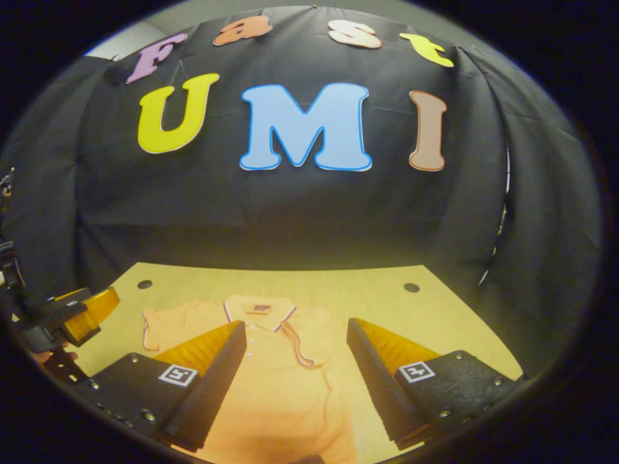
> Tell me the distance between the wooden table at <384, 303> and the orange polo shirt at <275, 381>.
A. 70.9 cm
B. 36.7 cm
B
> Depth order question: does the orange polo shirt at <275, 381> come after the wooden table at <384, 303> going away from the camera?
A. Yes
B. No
B
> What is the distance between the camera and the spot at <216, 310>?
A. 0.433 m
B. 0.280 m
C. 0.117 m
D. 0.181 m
A
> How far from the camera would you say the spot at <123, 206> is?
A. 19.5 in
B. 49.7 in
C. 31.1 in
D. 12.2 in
A
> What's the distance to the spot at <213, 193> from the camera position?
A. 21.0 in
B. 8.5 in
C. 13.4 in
A
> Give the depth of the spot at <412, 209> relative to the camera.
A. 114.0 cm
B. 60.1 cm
B
